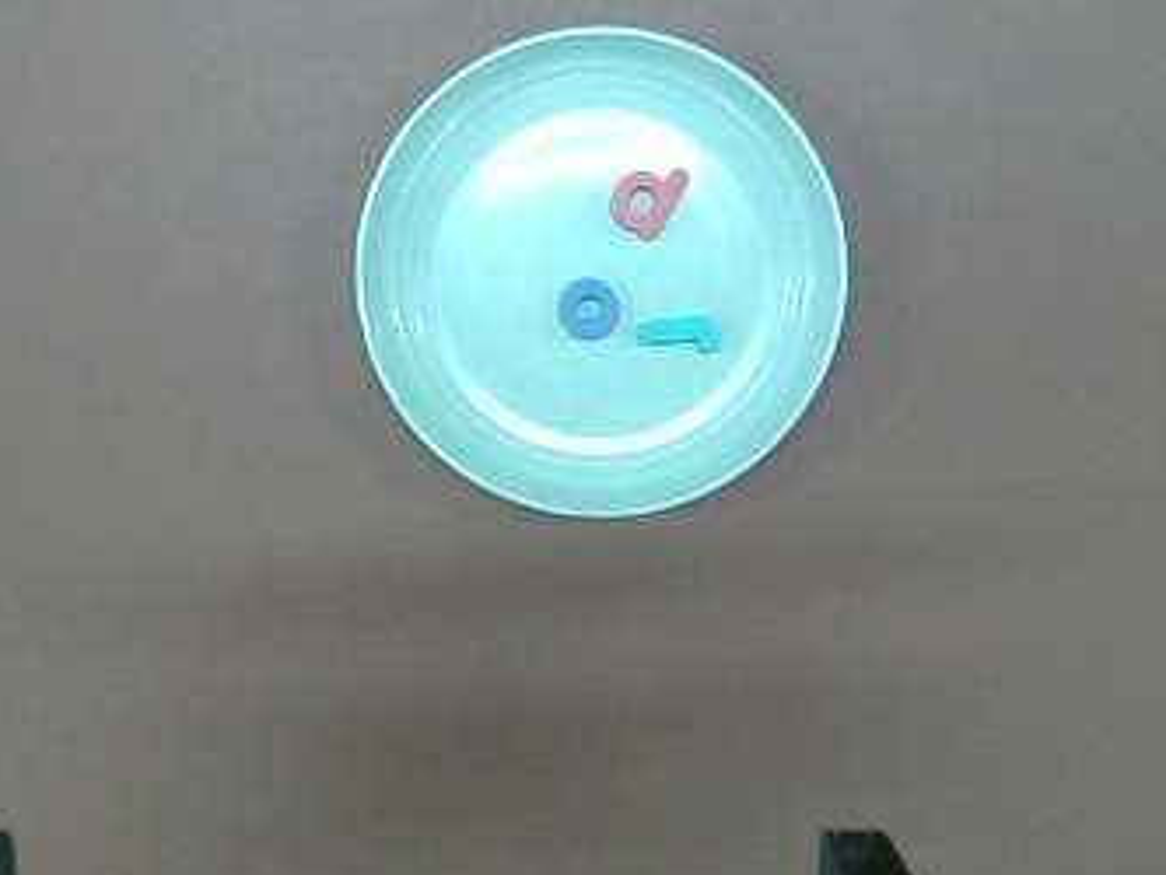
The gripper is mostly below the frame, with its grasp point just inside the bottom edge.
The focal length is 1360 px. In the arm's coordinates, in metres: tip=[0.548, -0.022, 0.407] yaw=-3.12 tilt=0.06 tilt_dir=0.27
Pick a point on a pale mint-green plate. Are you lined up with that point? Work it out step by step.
Pale mint-green plate: pixel (579, 400)
Where the gripper would land: (537, 397)
Error right in the image ≈ 0.017 m
Error up in the image ≈ -0.002 m
Image right, in the arm's axes = (cos(yaw), sin(yaw)) = (cos(-3.12), sin(-3.12)) = (-1.000, -0.022)
Image up, in the arm's axes = (-sin(yaw), cos(yaw)) = (0.022, -1.000)
Move = error right × image right + error up × image up = 0.017 × (-1.000, -0.022) + (-0.002) × (0.022, -1.000) = (-0.017, 0.002) m
Target = tip + move = (0.548, -0.022) + (-0.017, 0.002) = (0.531, -0.020) m
Length of the move = √((-0.017)² + 0.002²) = 0.017 m
Lined up (within 0.02 m)? 0.017 < 0.02, so yes
